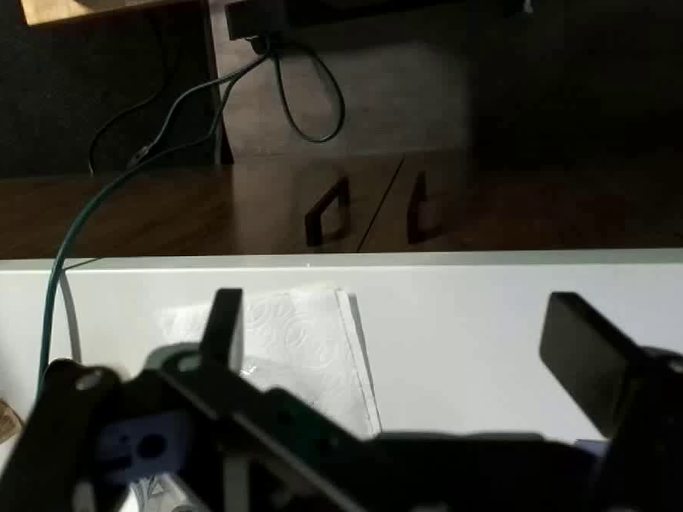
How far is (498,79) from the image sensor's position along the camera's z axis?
4.068 ft

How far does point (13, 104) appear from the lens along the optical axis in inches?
55.91

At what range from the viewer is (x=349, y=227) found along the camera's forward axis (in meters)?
0.699

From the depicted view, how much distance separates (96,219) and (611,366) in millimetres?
833

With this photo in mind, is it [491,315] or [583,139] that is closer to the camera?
[491,315]

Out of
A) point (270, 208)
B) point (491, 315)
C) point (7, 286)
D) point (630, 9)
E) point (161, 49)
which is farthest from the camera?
point (161, 49)

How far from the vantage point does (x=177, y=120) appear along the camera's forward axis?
1.373m

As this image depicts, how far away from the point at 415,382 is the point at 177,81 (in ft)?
3.519

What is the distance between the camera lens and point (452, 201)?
0.798m

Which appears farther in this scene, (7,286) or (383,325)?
(7,286)

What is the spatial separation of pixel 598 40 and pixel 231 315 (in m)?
1.263

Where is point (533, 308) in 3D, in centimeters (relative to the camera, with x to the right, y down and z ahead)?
(16.4, 4.5, 50.2)

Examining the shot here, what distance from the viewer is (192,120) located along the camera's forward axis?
1.369 metres

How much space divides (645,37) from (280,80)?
29.84 inches

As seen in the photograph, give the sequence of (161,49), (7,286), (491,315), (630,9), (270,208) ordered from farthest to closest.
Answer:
1. (161,49)
2. (630,9)
3. (270,208)
4. (7,286)
5. (491,315)

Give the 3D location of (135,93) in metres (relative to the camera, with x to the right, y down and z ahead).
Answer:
(-0.518, -0.409, 1.359)

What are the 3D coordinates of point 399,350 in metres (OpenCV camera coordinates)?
(0.053, 0.089, 0.537)

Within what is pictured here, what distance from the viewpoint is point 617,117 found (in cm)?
122.0

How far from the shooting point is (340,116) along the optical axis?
1.321 meters

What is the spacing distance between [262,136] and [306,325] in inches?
36.45

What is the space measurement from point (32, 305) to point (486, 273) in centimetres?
48.7

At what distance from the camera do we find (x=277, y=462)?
0.272 feet

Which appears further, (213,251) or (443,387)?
(213,251)
